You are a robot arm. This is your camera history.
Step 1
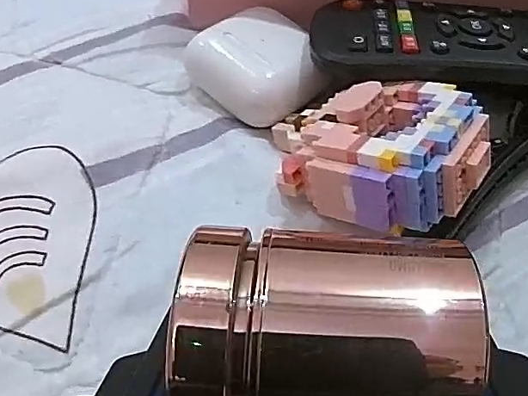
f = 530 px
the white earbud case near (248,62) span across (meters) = 0.04
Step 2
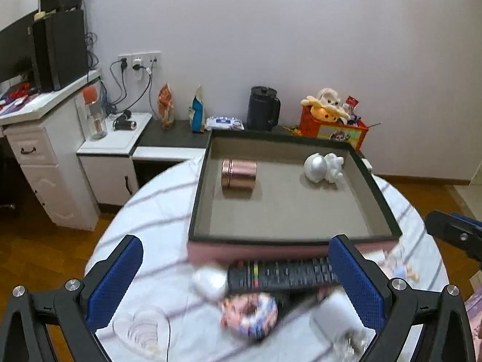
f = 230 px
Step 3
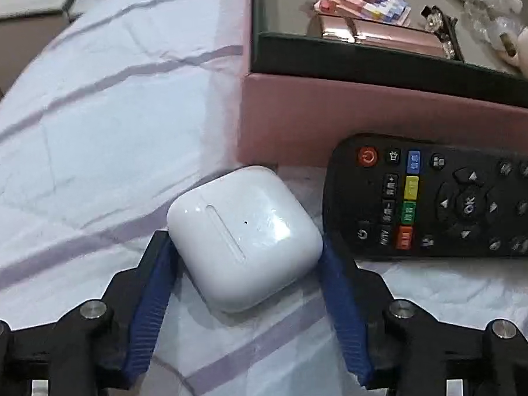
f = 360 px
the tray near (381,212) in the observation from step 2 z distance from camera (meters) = 0.29
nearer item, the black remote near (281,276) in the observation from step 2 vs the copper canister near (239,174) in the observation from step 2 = black remote
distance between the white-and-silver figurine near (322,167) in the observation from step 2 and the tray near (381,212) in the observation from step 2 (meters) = 0.13
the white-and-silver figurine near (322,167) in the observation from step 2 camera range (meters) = 0.37
